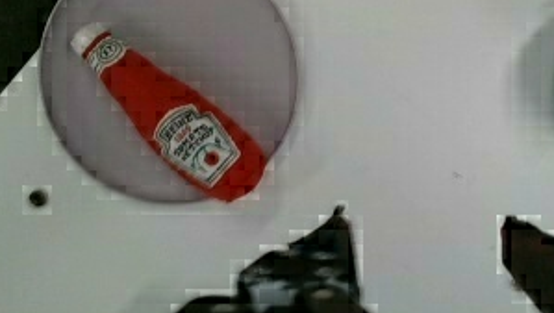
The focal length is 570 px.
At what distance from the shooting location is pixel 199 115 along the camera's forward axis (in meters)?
0.497

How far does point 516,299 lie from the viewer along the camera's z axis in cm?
55.3

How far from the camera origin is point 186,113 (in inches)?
19.51

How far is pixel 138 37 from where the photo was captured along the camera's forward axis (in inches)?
21.27

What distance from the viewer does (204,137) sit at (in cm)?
49.1

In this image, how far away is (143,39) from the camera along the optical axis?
541 millimetres

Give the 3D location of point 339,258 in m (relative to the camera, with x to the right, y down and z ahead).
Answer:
(0.014, 0.023, 0.131)

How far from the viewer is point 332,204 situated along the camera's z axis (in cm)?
55.6

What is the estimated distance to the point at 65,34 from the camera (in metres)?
0.542

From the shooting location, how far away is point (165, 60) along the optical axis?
54.2 centimetres
